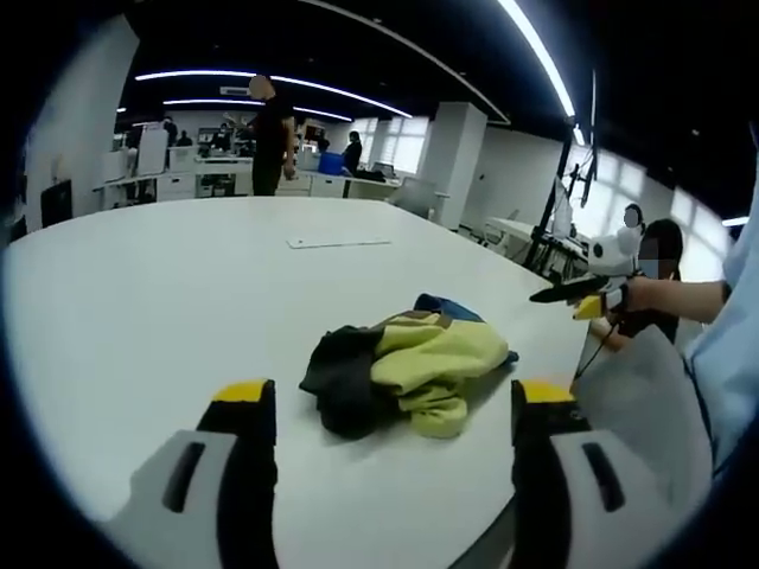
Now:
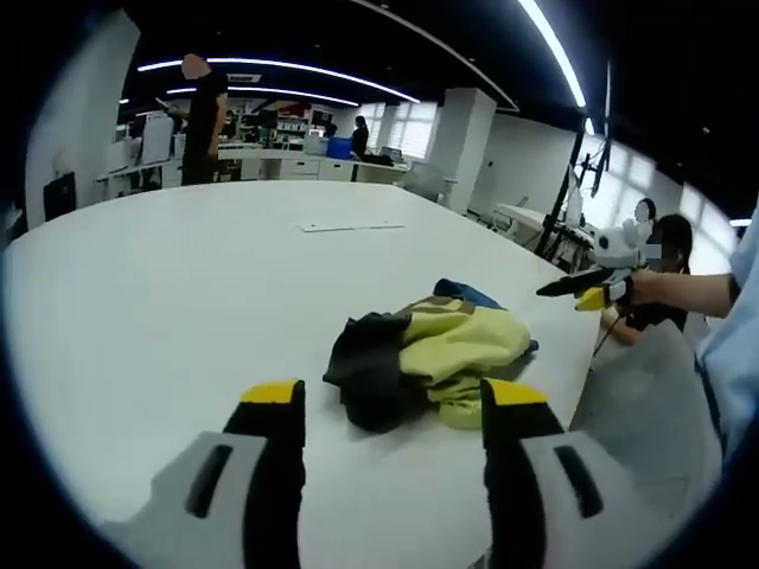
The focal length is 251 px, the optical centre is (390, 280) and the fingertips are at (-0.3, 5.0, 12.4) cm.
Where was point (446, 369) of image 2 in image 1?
[416, 379]
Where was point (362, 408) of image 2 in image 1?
[336, 415]
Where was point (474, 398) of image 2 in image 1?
[446, 408]
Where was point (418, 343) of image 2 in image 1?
[391, 354]
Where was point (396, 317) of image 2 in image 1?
[372, 330]
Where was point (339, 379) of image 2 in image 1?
[315, 388]
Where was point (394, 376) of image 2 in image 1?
[366, 385]
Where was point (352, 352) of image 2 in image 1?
[327, 362]
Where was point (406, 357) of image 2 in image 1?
[377, 367]
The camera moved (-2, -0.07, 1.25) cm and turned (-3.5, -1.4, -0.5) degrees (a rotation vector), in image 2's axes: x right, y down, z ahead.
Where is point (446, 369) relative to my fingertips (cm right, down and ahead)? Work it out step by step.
Same point in image 1: (416, 379)
Lens distortion: too large to triangulate
Estimated depth ≈ 19.5 cm
Right of the camera ≈ 4.7 cm
Down from the camera ≈ 7.4 cm
Offset = (right, down, depth) - fingertips = (4.7, 7.4, 19.5) - (-0.3, 5.0, 12.4) = (5.0, 2.4, 7.1) cm
Between the fingers? no
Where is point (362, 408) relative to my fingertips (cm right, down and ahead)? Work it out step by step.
Same point in image 1: (336, 415)
Lens distortion: too large to triangulate
Estimated depth ≈ 17.9 cm
Right of the camera ≈ -2.2 cm
Down from the camera ≈ 10.1 cm
Offset = (right, down, depth) - fingertips = (-2.2, 10.1, 17.9) - (-0.3, 5.0, 12.4) = (-1.9, 5.1, 5.5) cm
Between the fingers? no
